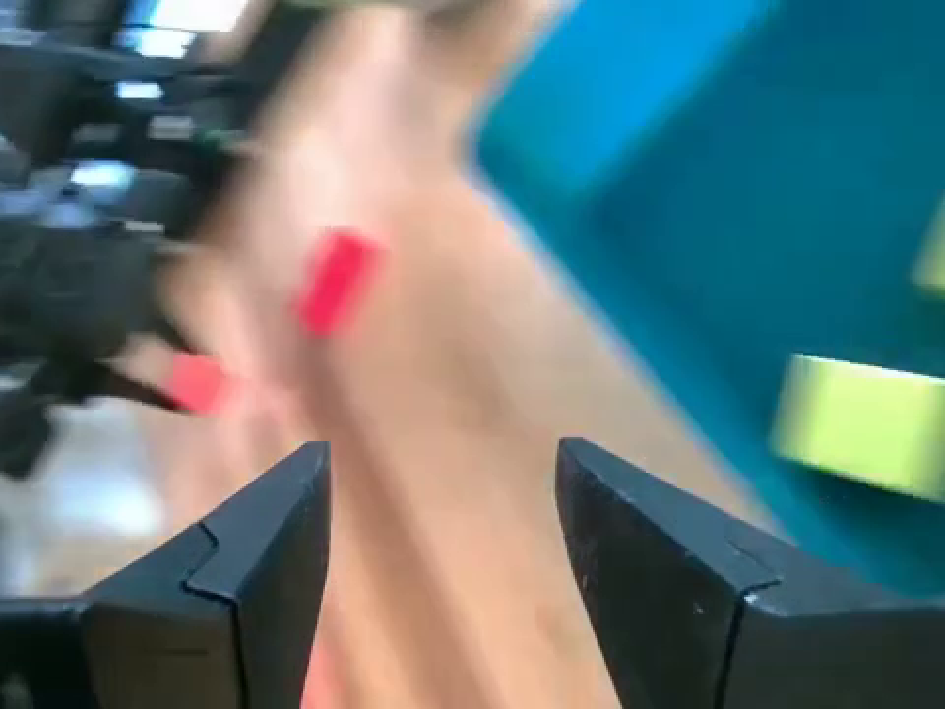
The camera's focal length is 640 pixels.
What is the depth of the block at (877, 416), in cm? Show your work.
Physical span ≈ 2.9 cm
Opposite edges: (863, 481), (888, 370)
Span in pixels = √((888 − 863)² + (481 − 370)²) = 114 px
Distance = focal length × physical span / span in pixels = 640 × 2.9 / 114 = 16.3 cm
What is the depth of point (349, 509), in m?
0.33
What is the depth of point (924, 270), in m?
0.19
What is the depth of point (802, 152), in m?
0.22
